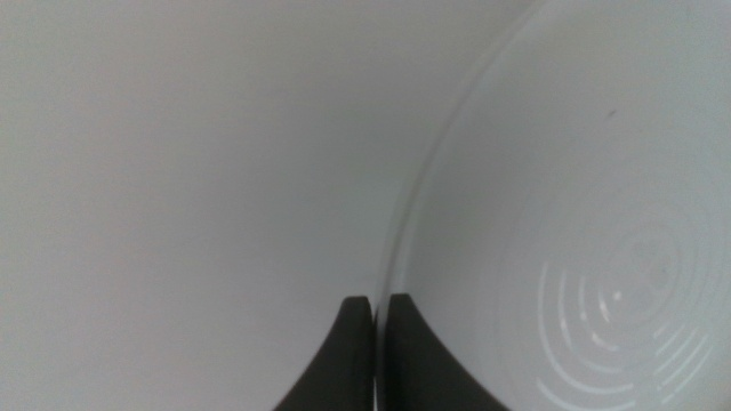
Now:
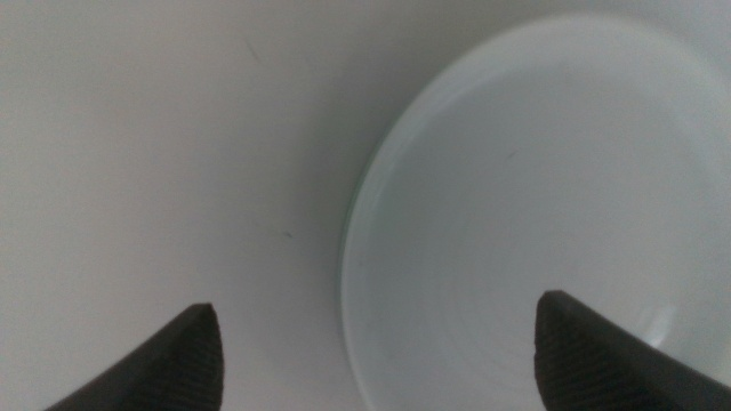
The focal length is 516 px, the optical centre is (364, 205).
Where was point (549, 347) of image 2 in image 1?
on the gripper
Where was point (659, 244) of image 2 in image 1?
out of view
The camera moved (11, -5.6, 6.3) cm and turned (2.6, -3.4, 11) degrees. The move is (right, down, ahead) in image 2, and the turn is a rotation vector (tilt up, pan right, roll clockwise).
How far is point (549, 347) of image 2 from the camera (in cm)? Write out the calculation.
In image 1: it moves with the camera, so can't triangulate
Estimated depth ≈ 11.1 cm
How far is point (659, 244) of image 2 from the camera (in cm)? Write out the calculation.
In image 1: out of view, so can't triangulate
Estimated depth ≈ 23.8 cm
